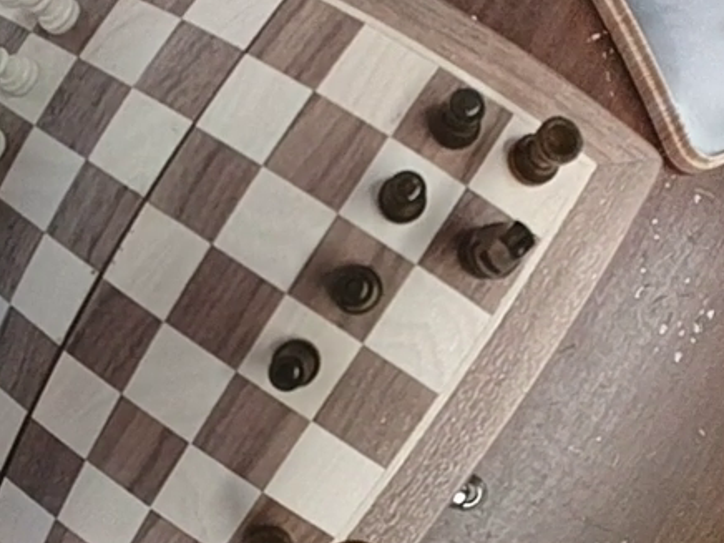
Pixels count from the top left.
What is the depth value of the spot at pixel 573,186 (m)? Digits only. 0.179
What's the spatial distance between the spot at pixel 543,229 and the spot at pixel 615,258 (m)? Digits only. 0.045
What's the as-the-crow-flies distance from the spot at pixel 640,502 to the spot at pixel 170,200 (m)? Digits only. 0.216
